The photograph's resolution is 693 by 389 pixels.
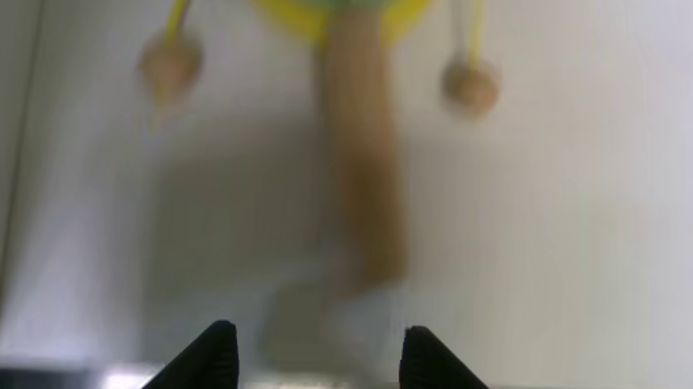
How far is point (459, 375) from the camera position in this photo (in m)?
0.080

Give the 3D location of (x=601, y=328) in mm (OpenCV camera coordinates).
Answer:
(72, 38, 134)

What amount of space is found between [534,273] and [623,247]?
0.096 ft

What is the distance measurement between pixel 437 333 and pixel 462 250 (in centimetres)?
2.3

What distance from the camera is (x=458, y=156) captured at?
127 millimetres

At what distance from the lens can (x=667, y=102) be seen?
14.2cm

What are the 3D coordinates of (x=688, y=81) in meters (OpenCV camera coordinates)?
(0.103, -0.034, 0.144)

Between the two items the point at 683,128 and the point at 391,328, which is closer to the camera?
the point at 391,328

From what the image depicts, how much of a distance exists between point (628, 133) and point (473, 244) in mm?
59

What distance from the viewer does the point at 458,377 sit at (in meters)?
0.080

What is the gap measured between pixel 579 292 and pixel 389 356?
0.189 ft

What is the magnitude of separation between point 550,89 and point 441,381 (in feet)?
0.300

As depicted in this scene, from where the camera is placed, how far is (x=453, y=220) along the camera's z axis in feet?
0.415

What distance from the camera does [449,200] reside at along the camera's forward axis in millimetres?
127

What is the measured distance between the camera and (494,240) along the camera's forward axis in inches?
5.06

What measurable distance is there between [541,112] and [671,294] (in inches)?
2.61

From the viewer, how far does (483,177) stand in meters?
0.129

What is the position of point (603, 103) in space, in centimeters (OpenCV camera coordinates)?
(7.5, -2.7, 13.7)

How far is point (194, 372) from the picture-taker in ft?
0.252

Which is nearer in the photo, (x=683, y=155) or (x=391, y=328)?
(x=391, y=328)
